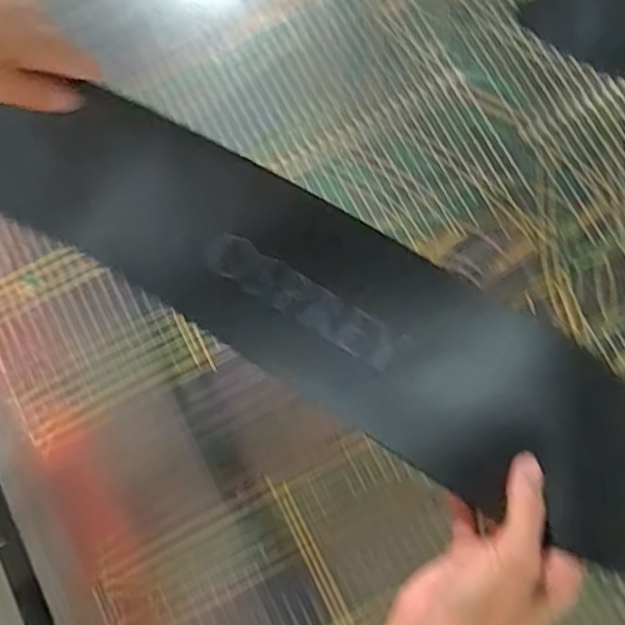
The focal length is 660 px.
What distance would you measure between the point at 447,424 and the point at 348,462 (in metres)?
0.15

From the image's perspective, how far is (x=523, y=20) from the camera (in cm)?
62.3

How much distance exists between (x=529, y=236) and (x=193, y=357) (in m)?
0.32

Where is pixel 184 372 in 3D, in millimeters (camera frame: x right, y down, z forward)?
(-113, 52, 586)

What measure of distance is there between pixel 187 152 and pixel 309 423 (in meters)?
0.26

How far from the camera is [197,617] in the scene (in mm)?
564

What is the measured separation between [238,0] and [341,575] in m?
0.53

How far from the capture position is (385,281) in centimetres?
45.1

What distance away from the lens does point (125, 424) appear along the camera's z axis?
580mm

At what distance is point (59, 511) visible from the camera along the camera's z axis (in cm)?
57.4

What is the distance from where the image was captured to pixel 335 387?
454 millimetres

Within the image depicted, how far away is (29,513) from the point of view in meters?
0.57

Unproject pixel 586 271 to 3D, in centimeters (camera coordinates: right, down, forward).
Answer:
(24.4, -3.7, 58.9)

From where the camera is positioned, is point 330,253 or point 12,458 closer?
point 330,253

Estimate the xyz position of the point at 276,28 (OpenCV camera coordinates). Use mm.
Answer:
(-36, -278, 621)

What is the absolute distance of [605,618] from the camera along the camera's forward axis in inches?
21.89

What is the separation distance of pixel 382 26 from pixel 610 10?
234mm

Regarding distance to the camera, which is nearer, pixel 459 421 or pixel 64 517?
pixel 459 421

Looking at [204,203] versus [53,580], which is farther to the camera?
[53,580]

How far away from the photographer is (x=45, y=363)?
1.934ft

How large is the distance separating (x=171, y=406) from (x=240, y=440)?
0.07m
